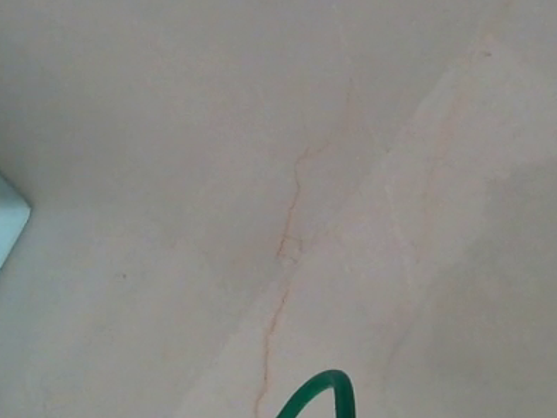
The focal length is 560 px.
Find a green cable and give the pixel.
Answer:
[321,380]

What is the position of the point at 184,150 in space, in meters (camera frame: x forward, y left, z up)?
(0.199, 0.032, 0.020)

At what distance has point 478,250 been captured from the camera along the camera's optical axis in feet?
0.517

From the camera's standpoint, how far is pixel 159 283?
205 millimetres

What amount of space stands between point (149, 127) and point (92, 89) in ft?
0.093

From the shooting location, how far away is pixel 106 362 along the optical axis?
0.216 m

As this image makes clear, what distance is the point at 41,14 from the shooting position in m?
0.225

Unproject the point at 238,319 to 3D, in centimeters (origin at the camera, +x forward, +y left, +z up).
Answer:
(19.2, 1.4, -3.8)

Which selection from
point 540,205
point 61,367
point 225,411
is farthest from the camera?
point 61,367

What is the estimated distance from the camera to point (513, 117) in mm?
153

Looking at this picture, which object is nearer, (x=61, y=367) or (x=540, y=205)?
(x=540, y=205)

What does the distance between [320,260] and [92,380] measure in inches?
4.21

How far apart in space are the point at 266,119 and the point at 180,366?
0.093 metres

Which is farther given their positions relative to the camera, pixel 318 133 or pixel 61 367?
pixel 61 367

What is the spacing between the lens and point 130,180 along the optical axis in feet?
0.685

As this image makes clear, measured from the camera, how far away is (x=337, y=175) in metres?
0.176

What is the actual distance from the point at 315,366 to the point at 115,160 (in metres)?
0.104

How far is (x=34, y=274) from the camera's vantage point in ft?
0.752
